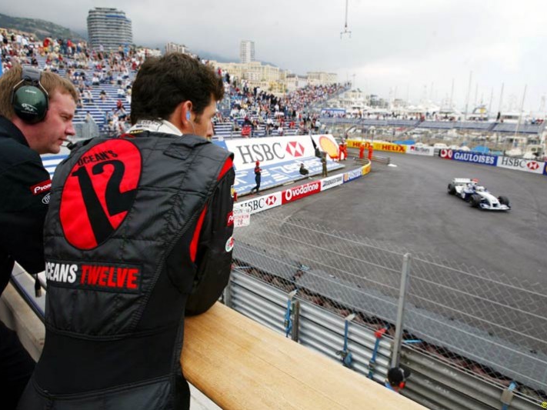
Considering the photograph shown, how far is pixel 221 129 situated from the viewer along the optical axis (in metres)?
21.8

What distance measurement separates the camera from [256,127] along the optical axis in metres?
24.2

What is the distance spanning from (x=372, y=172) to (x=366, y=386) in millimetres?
22872

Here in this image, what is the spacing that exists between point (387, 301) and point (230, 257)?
3.33 metres

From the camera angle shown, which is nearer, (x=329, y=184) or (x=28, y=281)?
(x=28, y=281)

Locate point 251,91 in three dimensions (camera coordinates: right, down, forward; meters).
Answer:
(-1.91, -9.83, 30.48)

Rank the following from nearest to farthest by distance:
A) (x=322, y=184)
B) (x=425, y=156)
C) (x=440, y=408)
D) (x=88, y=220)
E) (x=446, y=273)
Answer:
1. (x=88, y=220)
2. (x=440, y=408)
3. (x=446, y=273)
4. (x=322, y=184)
5. (x=425, y=156)

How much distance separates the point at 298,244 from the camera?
9608 mm

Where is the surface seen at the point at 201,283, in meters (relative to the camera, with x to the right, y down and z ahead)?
(-0.25, 0.28, 1.25)

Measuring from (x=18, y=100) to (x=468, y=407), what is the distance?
12.6ft

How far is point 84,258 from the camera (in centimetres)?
101

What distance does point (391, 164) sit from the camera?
89.0 ft

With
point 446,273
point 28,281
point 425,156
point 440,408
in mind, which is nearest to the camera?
point 28,281

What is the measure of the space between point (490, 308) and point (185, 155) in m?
7.51

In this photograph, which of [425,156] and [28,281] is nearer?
[28,281]

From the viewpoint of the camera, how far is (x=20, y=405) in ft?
3.68

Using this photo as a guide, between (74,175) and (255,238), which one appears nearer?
(74,175)

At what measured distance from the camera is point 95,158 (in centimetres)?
111

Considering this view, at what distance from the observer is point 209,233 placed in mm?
1149

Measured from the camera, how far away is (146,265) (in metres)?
0.99

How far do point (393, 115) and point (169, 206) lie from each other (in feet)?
179

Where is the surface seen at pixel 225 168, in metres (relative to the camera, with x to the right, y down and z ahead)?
(-0.15, -0.12, 1.12)

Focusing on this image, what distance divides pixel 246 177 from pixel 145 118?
14.2 m
